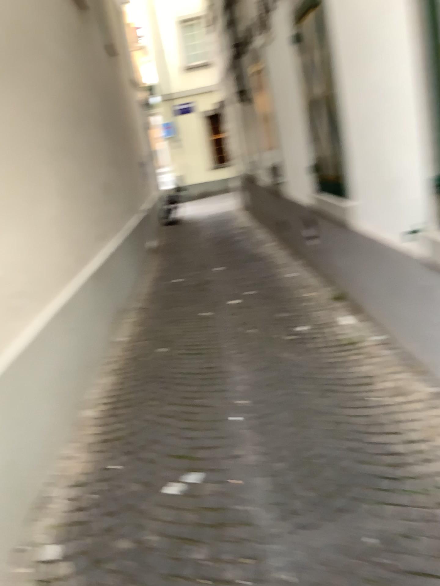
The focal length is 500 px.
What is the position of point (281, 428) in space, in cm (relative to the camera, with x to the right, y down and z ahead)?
(33, 73, 264)

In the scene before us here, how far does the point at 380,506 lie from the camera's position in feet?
6.44

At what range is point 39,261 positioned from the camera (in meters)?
2.93

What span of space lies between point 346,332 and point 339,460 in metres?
1.52

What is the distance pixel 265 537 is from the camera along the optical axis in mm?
1943

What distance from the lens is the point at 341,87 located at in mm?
3486

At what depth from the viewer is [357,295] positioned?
4.19 meters

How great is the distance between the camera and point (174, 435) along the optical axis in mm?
2760

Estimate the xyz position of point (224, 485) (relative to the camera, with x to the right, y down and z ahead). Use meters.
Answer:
(0.02, 0.90, 2.29)

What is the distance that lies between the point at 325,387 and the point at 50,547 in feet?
5.51

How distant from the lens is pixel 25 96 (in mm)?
3156

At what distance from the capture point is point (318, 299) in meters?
4.49

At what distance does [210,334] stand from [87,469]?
6.18ft

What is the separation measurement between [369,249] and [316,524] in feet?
6.91

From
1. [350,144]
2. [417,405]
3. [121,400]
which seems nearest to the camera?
[417,405]

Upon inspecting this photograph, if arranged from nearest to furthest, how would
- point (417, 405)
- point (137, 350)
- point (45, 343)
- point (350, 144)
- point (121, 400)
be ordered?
point (417, 405)
point (45, 343)
point (121, 400)
point (350, 144)
point (137, 350)

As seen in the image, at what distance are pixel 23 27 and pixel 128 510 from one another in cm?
298

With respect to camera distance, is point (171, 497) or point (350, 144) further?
point (350, 144)

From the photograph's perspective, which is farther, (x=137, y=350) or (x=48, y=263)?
(x=137, y=350)

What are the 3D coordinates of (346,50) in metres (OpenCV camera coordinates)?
(0.80, -1.55, 3.18)

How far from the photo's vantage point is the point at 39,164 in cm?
327

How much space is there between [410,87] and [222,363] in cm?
214
